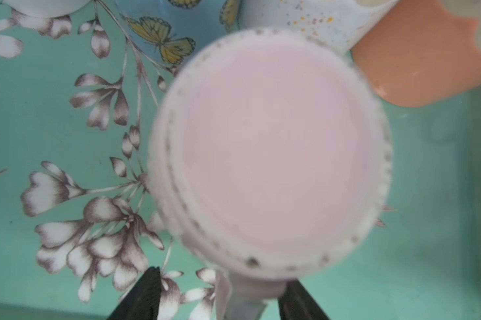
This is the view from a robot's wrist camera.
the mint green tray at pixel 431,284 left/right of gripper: right
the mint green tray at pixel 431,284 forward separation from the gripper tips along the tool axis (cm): 3.3
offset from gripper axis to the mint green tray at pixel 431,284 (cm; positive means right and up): [14.6, -5.7]
